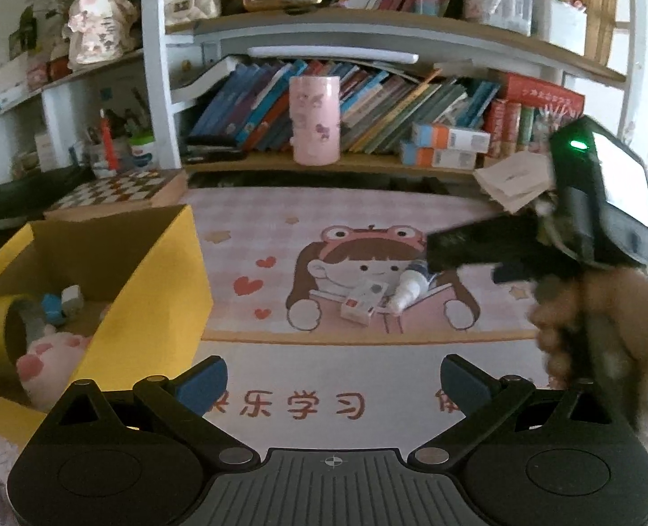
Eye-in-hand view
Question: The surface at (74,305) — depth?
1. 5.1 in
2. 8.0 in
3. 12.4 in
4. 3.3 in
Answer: 3.

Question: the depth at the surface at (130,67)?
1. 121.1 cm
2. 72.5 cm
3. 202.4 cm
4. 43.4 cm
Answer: 2.

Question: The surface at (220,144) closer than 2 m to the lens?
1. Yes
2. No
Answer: 1.

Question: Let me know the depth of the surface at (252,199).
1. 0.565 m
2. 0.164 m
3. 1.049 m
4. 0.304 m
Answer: 1.

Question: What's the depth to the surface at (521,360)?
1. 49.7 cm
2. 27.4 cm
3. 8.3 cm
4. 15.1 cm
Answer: 2.

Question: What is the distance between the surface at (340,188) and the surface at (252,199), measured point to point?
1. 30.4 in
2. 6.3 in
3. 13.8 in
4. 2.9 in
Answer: 2.

